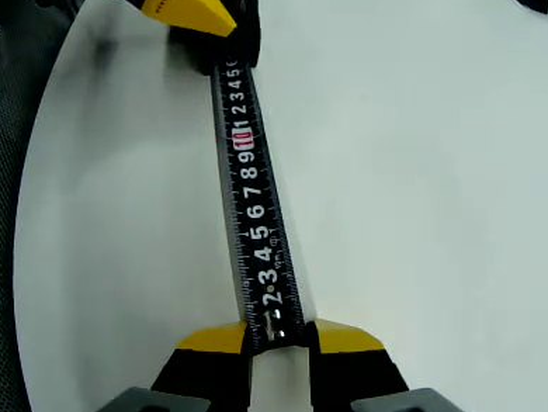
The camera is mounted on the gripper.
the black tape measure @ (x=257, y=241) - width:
1.0in
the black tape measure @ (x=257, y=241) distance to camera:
5.1in
